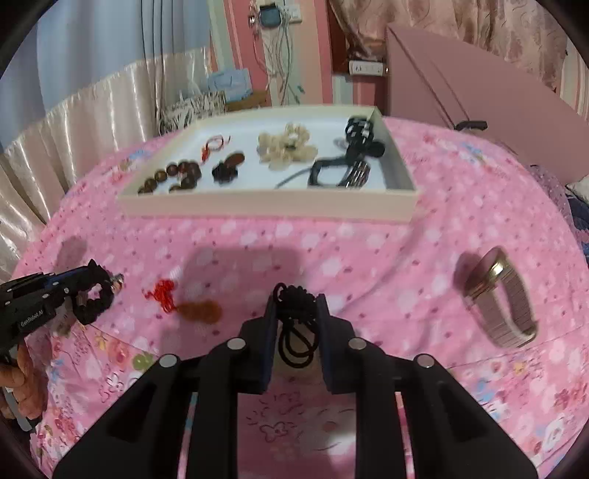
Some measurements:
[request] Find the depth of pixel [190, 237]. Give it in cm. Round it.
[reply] 20
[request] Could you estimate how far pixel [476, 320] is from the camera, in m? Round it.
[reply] 0.11
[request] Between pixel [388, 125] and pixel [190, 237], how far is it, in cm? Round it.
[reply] 34
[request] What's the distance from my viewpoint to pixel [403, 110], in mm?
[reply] 714
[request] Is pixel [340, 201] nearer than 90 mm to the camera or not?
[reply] No
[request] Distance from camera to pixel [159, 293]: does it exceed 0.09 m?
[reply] Yes
